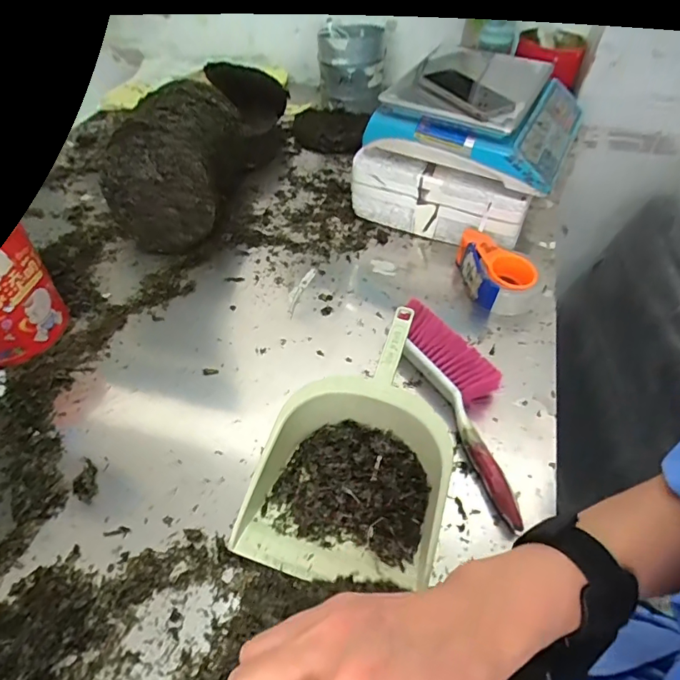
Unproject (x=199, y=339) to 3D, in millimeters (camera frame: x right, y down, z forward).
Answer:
(-224, -1, 776)

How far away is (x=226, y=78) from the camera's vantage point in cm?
110.8

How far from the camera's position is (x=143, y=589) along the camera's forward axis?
0.533 m

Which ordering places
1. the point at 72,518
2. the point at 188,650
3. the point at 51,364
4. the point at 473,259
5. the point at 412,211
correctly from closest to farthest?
1. the point at 188,650
2. the point at 72,518
3. the point at 51,364
4. the point at 473,259
5. the point at 412,211

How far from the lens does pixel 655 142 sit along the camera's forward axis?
1293mm

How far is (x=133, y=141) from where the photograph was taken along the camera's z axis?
2.739 ft

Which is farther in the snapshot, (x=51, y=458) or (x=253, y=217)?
(x=253, y=217)

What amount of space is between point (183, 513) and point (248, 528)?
0.089 meters

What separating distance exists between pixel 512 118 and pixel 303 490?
655mm

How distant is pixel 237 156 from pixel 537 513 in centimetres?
86.4

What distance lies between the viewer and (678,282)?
1.162 metres

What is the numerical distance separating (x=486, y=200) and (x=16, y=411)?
812mm

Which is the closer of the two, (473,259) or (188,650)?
(188,650)

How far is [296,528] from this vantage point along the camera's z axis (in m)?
0.566

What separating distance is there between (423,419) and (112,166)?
2.288 feet

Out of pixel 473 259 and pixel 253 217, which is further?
pixel 253 217

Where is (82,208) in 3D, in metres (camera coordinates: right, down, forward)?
(-0.543, -0.278, 1.026)

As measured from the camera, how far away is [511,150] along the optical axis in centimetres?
79.0

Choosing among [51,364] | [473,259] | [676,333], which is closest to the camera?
[51,364]

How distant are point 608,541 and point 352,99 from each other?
4.227 ft

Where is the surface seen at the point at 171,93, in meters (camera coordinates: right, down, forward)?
(-0.313, -0.458, 0.904)

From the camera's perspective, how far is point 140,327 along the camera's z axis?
79.3 centimetres

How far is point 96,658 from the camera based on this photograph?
0.495m
